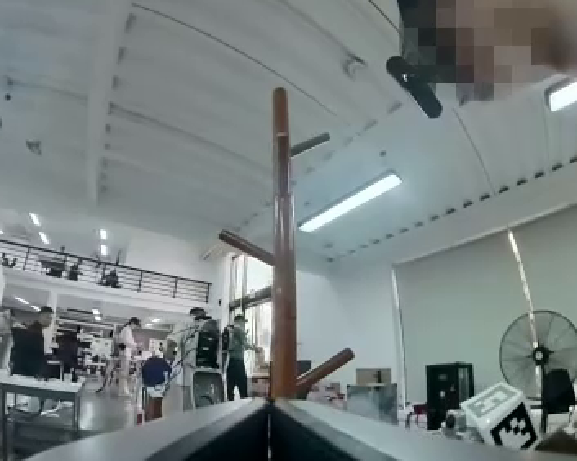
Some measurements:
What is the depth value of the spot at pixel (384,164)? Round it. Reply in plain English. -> The depth is 8 feet.
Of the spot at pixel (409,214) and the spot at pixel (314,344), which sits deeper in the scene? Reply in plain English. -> Probably the spot at pixel (314,344).
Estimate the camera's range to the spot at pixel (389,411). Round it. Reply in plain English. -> The depth is 8 feet.
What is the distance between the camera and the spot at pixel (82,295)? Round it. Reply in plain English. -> Roughly 15 feet.
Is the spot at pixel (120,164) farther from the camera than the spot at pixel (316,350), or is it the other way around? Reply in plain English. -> It would be the spot at pixel (316,350).
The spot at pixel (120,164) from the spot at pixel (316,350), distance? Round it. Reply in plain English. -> ~14 feet
